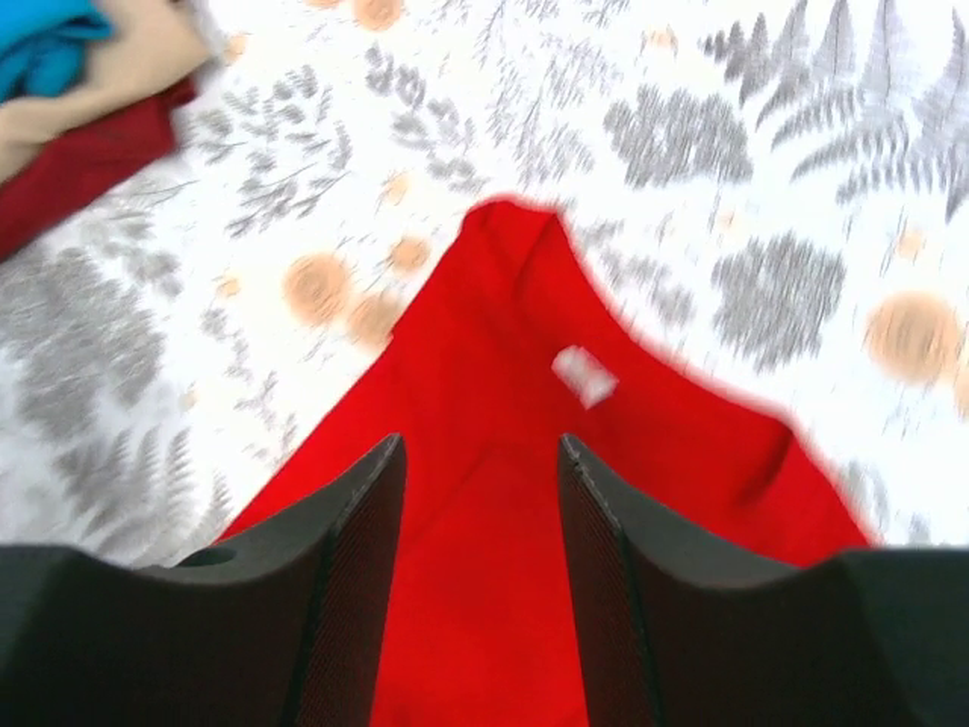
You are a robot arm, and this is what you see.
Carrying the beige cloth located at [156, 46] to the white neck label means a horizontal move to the right in the frame.
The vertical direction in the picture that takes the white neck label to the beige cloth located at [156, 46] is up.
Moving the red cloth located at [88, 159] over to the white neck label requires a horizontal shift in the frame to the right.
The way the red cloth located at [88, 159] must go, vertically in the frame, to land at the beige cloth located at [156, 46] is up.
